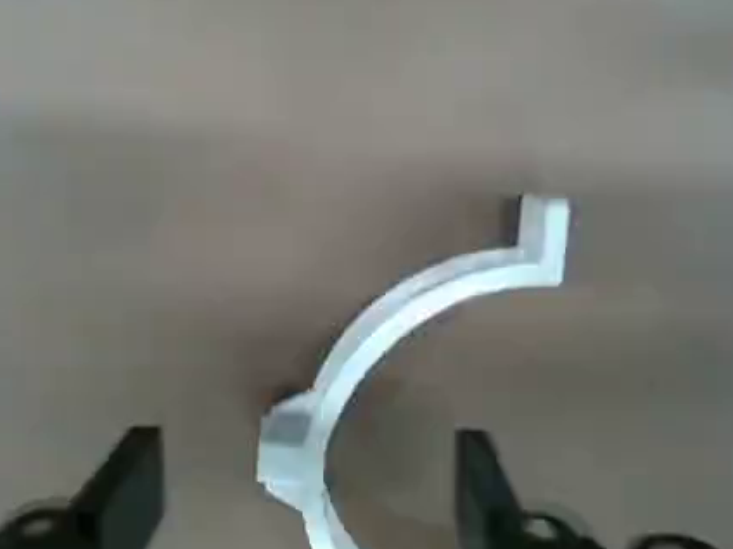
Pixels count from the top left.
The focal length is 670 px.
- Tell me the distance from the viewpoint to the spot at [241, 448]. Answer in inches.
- 7.9 in.
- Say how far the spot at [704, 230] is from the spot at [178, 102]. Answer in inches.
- 6.1 in.
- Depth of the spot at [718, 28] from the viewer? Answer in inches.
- 7.4 in.
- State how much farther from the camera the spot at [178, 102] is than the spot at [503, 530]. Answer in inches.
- 2.7 in.
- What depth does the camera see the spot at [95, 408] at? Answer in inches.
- 7.6 in.
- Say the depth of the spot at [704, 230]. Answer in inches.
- 7.9 in.
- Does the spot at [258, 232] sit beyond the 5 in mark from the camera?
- Yep.
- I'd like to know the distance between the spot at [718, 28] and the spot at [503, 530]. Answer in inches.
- 6.2 in.
